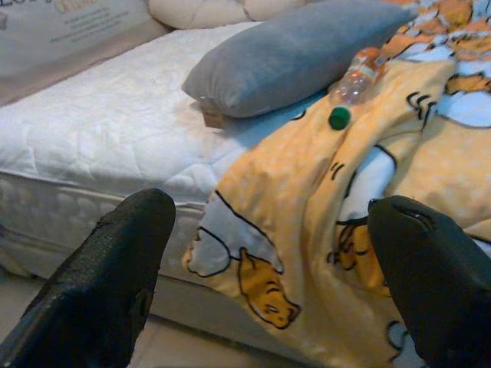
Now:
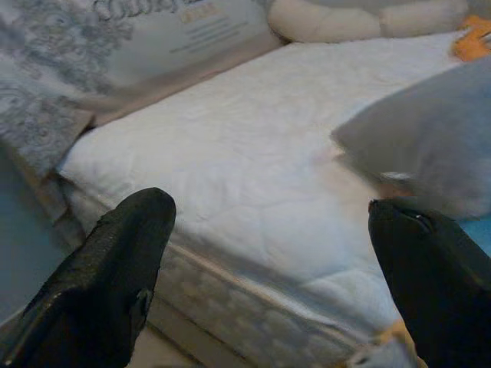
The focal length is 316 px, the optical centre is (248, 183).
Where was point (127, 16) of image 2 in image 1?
out of view
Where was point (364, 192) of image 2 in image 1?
[204, 121]
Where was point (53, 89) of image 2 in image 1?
out of view
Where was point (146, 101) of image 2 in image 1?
[36, 87]
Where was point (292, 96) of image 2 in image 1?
[167, 70]
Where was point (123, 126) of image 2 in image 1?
[15, 109]
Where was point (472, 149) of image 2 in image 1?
[234, 71]
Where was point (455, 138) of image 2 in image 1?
[227, 67]
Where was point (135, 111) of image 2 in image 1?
[25, 97]
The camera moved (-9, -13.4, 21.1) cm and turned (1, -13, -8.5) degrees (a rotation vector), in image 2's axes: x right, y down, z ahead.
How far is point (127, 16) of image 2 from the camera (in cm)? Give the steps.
In image 1: out of view, so can't triangulate
Depth by eye: about 97.4 cm
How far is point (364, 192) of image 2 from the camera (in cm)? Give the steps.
In image 1: (204, 121)
Lens distortion: small
Without the rotation = (204, 121) rotated by (-1, 13, 8.5) degrees = (285, 126)
Disparity in x = 285 - 364 = -79 px
Pixels from centre = 285 - 248 = 37 px
Depth = (focal length * move right - pixels from centre * move ahead) / disparity = (316 * (-9) - 37 * 21.1) / (-79) = (-2844 - 780.7) / (-79) = -3624.7 / (-79) = 45.9 cm
